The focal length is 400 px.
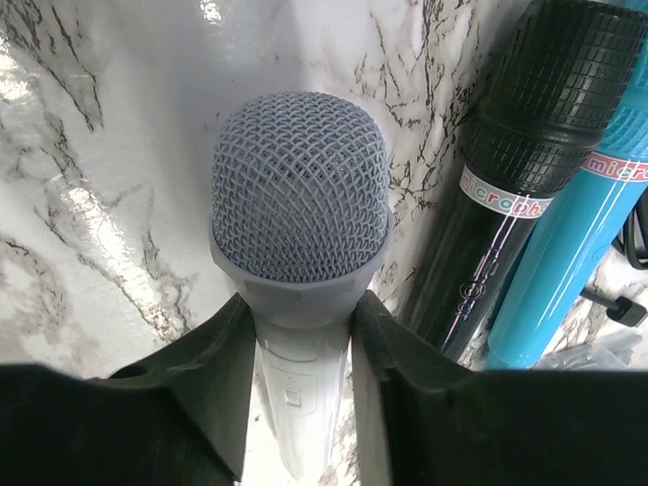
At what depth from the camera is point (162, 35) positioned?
114 millimetres

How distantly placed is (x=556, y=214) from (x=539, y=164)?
2.60 inches

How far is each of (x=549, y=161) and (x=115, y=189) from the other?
14.9 centimetres

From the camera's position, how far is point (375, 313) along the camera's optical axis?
0.112 m

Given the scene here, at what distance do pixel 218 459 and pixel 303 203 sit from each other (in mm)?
56

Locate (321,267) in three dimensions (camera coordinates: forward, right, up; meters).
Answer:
(0.097, -0.001, -0.005)

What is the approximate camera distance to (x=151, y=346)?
17.5 cm

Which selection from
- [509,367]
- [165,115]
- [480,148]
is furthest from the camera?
[509,367]

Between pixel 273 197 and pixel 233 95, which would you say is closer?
pixel 273 197

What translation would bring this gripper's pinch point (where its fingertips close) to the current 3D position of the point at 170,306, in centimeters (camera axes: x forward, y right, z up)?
(1.7, -5.9, -0.6)

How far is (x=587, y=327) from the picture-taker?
1.038ft

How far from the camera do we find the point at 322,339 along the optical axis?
123mm

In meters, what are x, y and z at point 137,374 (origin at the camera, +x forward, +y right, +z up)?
(0.074, -0.036, -0.024)

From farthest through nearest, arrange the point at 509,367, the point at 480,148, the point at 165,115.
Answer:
1. the point at 509,367
2. the point at 480,148
3. the point at 165,115

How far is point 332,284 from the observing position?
0.324ft

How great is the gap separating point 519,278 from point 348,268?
16.0cm

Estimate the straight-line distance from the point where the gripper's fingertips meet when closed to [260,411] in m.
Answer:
0.114

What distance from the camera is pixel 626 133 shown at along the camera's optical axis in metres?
0.155

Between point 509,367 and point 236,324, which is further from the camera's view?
point 509,367

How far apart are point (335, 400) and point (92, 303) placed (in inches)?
4.11

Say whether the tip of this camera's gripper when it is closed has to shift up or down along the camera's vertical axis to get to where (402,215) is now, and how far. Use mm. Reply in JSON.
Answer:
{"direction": "up", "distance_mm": 34}

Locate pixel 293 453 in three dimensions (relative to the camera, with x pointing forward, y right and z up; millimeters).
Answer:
(198, -17, -103)

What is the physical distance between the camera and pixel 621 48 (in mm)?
121

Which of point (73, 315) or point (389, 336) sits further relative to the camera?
point (73, 315)

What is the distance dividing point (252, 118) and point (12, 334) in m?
0.133

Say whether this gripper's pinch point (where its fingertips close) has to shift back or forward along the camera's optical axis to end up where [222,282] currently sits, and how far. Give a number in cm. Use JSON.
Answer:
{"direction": "forward", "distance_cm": 2.0}

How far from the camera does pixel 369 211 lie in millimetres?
96
